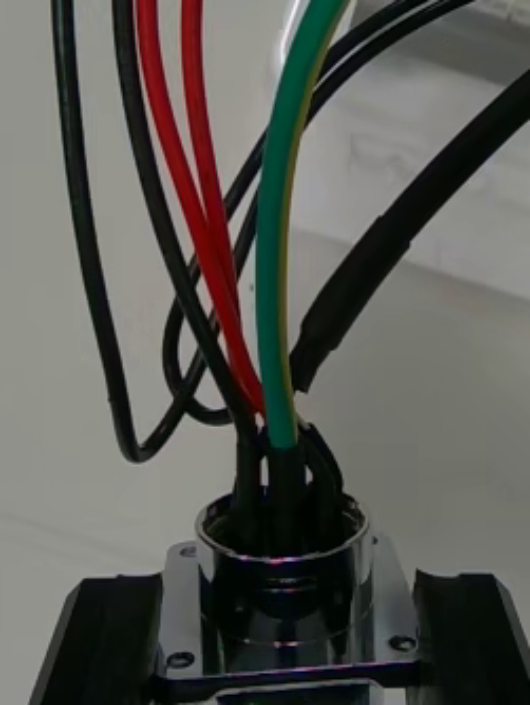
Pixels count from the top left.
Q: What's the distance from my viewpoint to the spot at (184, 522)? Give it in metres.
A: 0.292 metres
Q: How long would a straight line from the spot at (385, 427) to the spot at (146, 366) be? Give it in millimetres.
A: 89 millimetres
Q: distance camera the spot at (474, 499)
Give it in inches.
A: 11.9 inches
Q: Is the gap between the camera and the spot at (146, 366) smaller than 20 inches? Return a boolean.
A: True
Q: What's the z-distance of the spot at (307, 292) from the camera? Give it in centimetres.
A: 32.0 centimetres
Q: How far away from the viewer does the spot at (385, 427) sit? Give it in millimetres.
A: 307 millimetres
